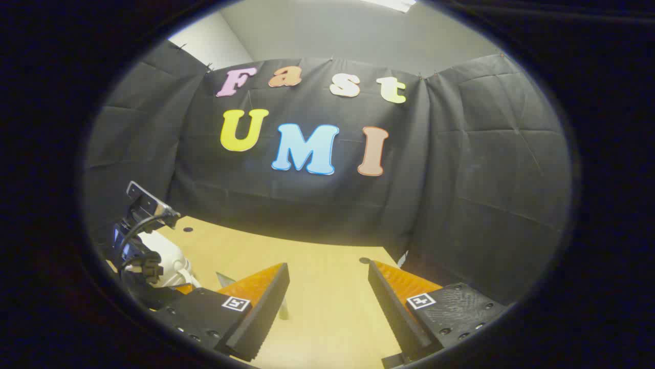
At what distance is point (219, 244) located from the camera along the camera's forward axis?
0.55 meters

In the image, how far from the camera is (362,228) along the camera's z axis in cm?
101.7

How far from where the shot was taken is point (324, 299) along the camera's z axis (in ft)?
1.28

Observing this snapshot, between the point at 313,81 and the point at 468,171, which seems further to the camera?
the point at 313,81

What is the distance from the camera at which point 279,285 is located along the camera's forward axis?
4.57 inches

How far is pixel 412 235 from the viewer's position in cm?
108.2

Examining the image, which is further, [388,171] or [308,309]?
[388,171]

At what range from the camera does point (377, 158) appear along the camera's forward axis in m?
1.02

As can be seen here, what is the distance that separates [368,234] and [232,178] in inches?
38.44

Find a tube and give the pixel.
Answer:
(224, 281)

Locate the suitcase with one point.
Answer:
(172, 263)

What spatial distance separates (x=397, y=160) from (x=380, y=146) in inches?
6.67

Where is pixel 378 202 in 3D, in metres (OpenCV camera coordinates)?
(0.327, 0.104, 1.033)

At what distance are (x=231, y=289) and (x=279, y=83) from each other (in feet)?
4.66

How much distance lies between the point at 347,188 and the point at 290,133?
53.5cm

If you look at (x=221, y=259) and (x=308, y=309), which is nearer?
(x=308, y=309)

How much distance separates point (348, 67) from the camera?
107.6 centimetres

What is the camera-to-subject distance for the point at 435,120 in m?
1.03

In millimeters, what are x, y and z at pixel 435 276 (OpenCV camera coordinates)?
(697, 649, 754)
